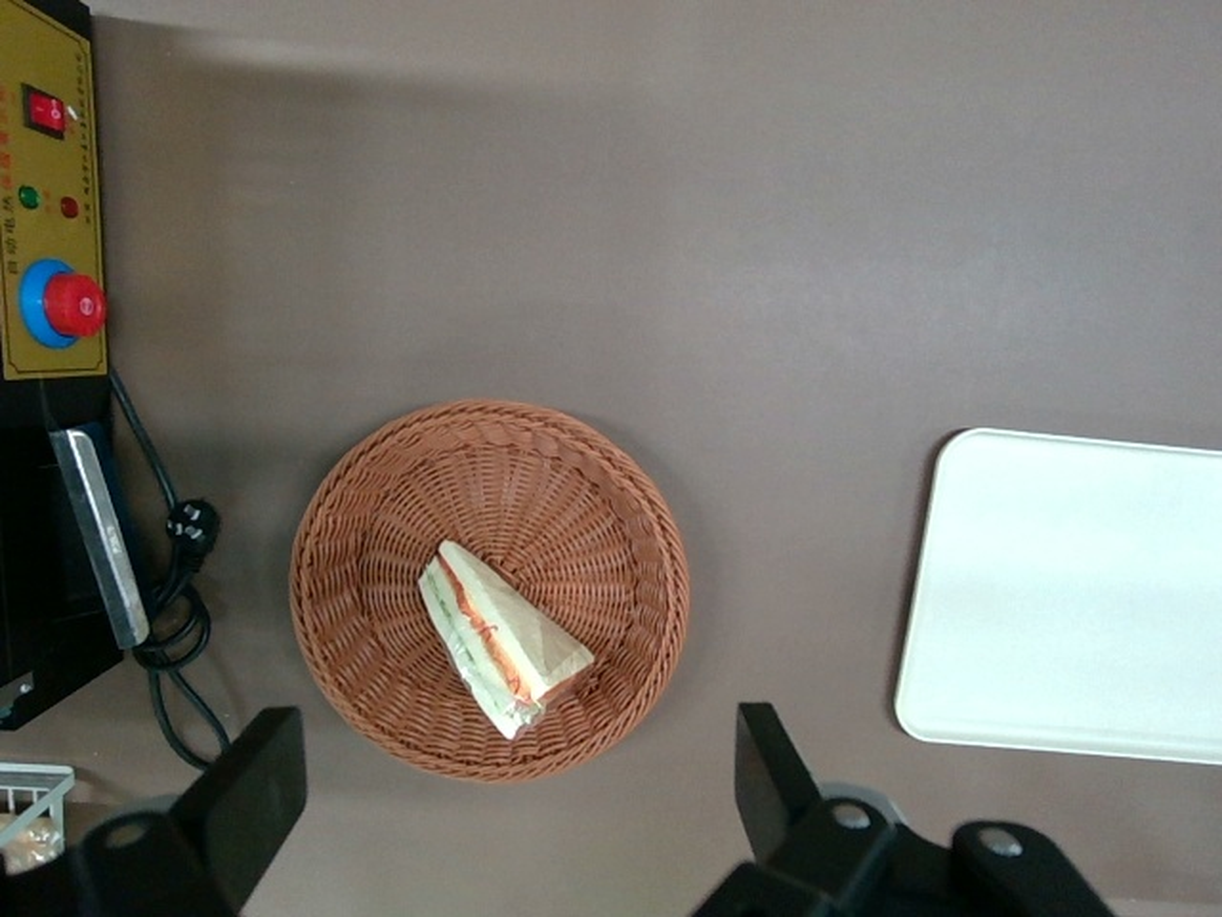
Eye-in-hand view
(1) What's farther from the viewpoint: the sandwich or the tray?
Solution: the tray
(2) How wide does the basket measure (cm)?
Solution: 28.9 cm
(3) Tell me the width of the sandwich in the real world. [cm]
Solution: 6.7 cm
(4) So how far away from us is the tabletop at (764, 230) in this picture (cm)?
Solution: 55.4 cm
